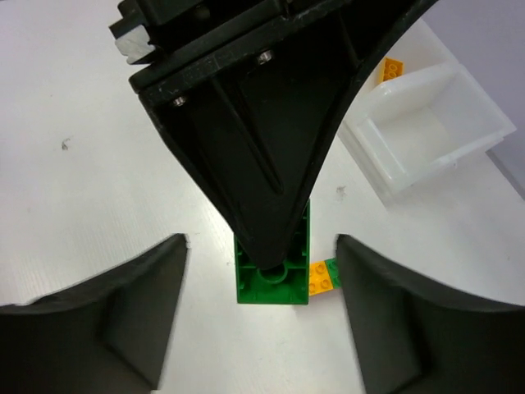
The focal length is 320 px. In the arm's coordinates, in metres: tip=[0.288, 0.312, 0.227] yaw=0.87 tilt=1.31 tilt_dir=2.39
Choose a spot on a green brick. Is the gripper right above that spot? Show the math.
Green brick: at (283, 283)
Going straight down, the gripper lands at: (259, 240)
Gap right in the image: about 0.014 m
Gap up in the image: about -0.016 m
Image right, in the arm's axes = (cos(yaw), sin(yaw)) = (cos(0.87), sin(0.87)) = (0.645, 0.764)
Image up, in the arm's axes = (-sin(yaw), cos(yaw)) = (-0.764, 0.645)
Move = gap right * image right + gap up * image up = 0.014 * (0.645, 0.764) + (-0.016) * (-0.764, 0.645) = (0.021, 0.000) m
Target = tip + move = (0.288, 0.312) + (0.021, 0.000) = (0.309, 0.312) m
Length of the move = sqrt(0.021^2 + 0.000^2) = 0.021 m
Lined up (within 0.02 m)? 0.021 >= 0.02, so no
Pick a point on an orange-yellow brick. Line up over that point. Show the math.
Orange-yellow brick: at (320, 277)
Going straight down, the gripper lands at: (259, 240)
Gap right in the image: about 0.094 m
Gap up in the image: about 0.025 m, ignoring height (the point only appears below the landing spot because of the viewpoint)
Image right, in the arm's axes = (cos(yaw), sin(yaw)) = (cos(0.87), sin(0.87)) = (0.645, 0.764)
Image up, in the arm's axes = (-sin(yaw), cos(yaw)) = (-0.764, 0.645)
Move = gap right * image right + gap up * image up = 0.094 * (0.645, 0.764) + 0.025 * (-0.764, 0.645) = (0.042, 0.088) m
Target = tip + move = (0.288, 0.312) + (0.042, 0.088) = (0.330, 0.400) m
Length of the move = sqrt(0.042^2 + 0.088^2) = 0.098 m
Lined up before the move (within 0.02 m)? 0.098 >= 0.02, so no
